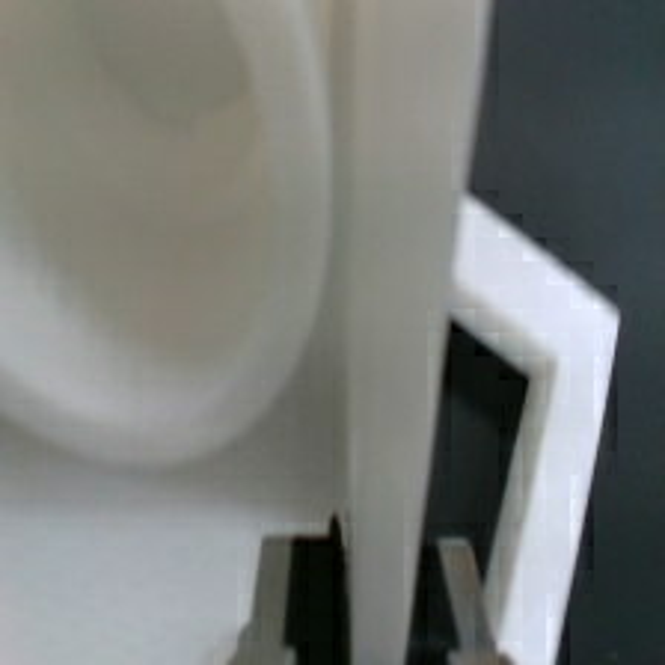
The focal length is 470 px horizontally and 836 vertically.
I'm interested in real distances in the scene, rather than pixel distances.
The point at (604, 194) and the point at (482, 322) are 73 mm apart.
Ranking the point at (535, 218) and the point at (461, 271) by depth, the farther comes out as the point at (535, 218).
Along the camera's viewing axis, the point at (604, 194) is 220 mm out.
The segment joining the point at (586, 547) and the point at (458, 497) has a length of 55 mm.
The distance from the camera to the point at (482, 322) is 202 mm.
